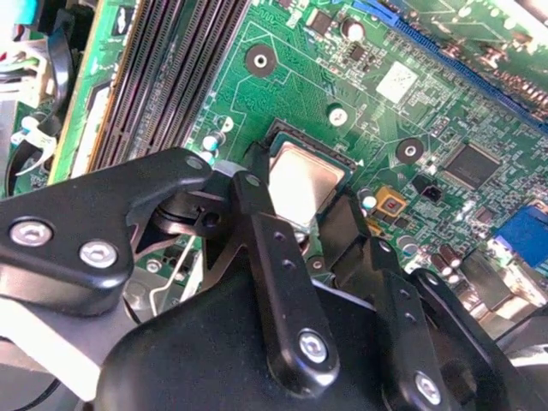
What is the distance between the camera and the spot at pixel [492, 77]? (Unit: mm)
Maybe 112 mm.

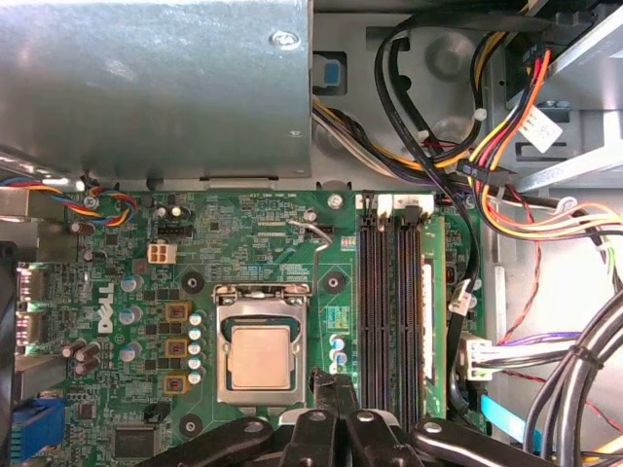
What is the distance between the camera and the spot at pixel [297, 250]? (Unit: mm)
Maybe 207 mm.

